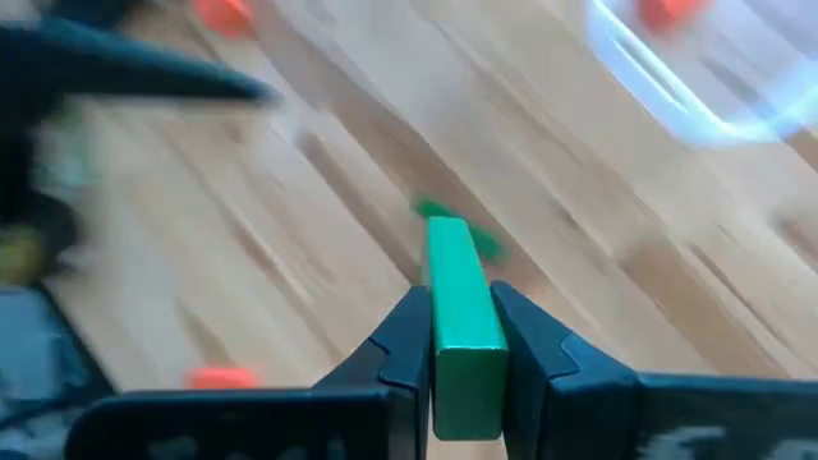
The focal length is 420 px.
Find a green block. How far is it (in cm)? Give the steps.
Location: (469, 339)
Endpoints: (434, 330), (500, 326)
Apparent size = √((500 − 434)² + (330 − 326)²) = 66 px
Actual size ≈ 1.3 cm
Depth = focal length × actual size ÷ apparent size = 420 × 1.3 ÷ 66 = 8.3 cm
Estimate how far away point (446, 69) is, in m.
0.34
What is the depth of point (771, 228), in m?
0.28
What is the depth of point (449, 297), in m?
0.10
